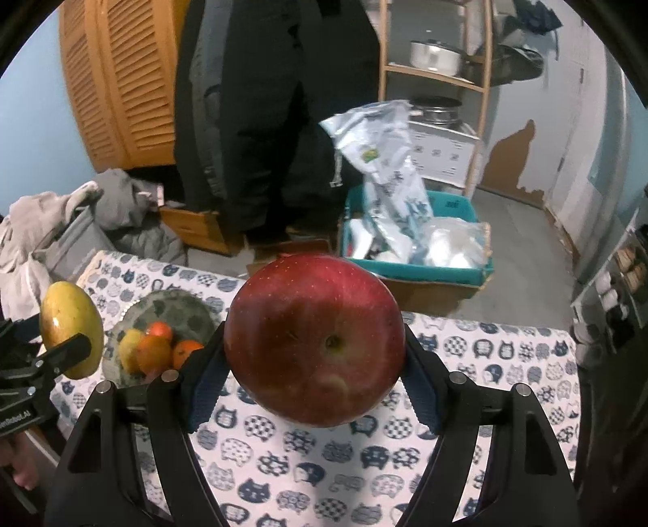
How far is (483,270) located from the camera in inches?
17.56

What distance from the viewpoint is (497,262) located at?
932mm

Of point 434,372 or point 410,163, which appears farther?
point 410,163

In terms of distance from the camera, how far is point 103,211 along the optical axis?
0.624 meters

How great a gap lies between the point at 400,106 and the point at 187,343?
23.97 inches

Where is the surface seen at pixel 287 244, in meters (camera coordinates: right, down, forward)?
(-0.086, -0.059, 0.838)

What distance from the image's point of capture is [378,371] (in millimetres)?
82

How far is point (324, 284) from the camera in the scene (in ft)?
0.287

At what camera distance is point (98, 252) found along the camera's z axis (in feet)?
1.646

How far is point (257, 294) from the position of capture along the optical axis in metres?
0.088

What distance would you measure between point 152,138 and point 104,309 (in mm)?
567

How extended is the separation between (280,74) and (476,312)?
962 millimetres

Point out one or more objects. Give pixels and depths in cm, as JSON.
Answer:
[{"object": "red apple", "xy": [314, 340], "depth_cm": 8.2}, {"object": "table", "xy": [486, 357], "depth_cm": 30.9}, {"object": "fruit bowl", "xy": [177, 307], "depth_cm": 41.1}]

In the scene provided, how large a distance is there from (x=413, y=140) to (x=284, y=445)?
2.338ft

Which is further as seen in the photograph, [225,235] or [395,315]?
[225,235]

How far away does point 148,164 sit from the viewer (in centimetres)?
71.9

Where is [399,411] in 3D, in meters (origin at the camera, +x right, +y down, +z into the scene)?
(0.120, 0.207, 0.290)

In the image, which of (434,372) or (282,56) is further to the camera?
(282,56)
